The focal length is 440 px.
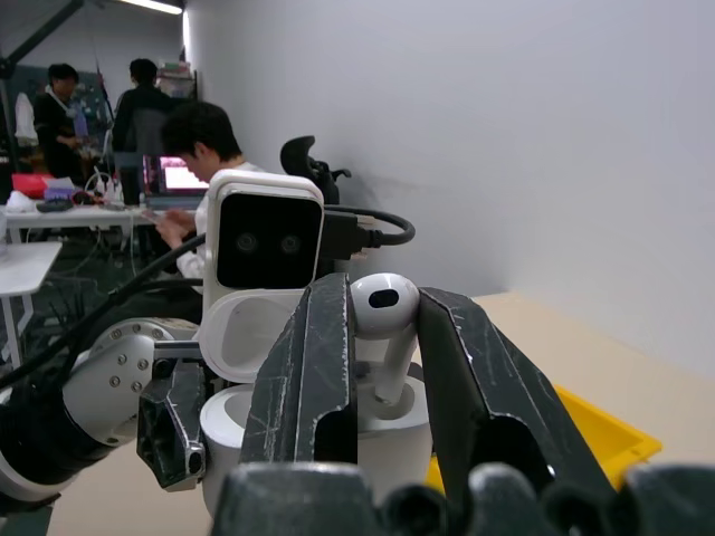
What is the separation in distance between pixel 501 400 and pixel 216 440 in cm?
8.2

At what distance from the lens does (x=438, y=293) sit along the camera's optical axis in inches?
3.66

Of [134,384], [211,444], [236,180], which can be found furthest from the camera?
[134,384]

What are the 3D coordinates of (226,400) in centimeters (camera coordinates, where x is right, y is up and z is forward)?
(-3.9, -4.1, 13.5)

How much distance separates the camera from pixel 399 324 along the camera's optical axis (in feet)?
0.313

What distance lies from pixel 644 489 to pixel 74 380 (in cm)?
26.5

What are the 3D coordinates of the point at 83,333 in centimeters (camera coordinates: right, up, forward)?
(-14.8, -3.7, 24.0)

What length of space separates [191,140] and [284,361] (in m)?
1.286

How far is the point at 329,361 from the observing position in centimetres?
6.5

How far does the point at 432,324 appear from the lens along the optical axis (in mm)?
85

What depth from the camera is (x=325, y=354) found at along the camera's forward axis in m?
0.066

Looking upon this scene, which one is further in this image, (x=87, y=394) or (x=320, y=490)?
(x=87, y=394)

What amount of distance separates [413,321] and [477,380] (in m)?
0.035

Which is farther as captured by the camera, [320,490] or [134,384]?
[134,384]

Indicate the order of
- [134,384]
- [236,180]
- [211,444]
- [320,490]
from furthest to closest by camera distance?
[134,384], [236,180], [211,444], [320,490]

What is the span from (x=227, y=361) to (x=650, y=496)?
0.434 ft

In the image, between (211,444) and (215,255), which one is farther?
(215,255)

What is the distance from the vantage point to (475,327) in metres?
0.074

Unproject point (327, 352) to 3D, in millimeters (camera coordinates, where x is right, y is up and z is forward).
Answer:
(-4, -13, 66)

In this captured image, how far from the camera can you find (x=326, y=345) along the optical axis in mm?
68

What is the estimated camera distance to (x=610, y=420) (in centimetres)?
39.2

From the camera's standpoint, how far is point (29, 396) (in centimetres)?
23.6
